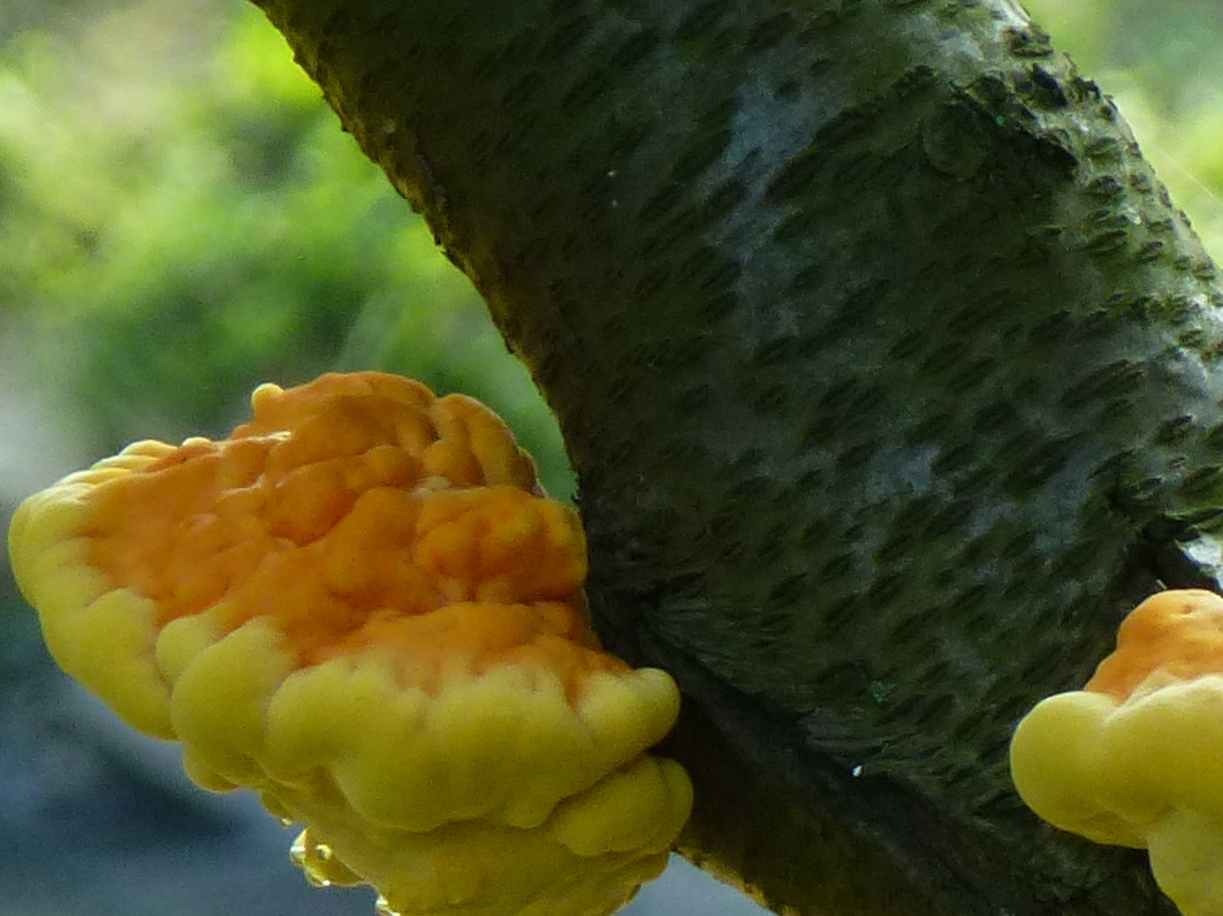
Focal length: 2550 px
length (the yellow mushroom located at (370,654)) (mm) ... 140
